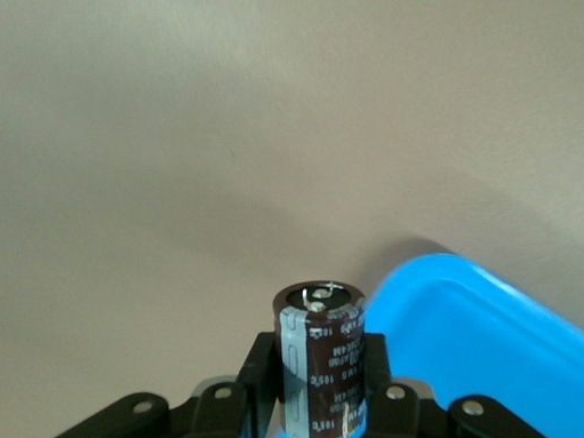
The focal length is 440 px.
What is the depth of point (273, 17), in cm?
26.4
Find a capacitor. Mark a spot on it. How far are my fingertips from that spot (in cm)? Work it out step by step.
Where the fingertips would meet: pixel (319, 373), depth: about 16.4 cm
Capacitor: pixel (319, 315), depth: about 13.4 cm
Ahead = object depth - fingertip depth = 13.4 - 16.4 = -3.0 cm
Right of the fingertips: about 0.2 cm
Down from the fingertips: about -2.9 cm
Total distance = sqrt(ahead^2 + right^2 + down^2) = sqrt((-3.0)^2 + 0.2^2 + (-2.9)^2) = 4.2 cm
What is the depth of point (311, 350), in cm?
13.4
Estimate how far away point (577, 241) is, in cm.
26.1
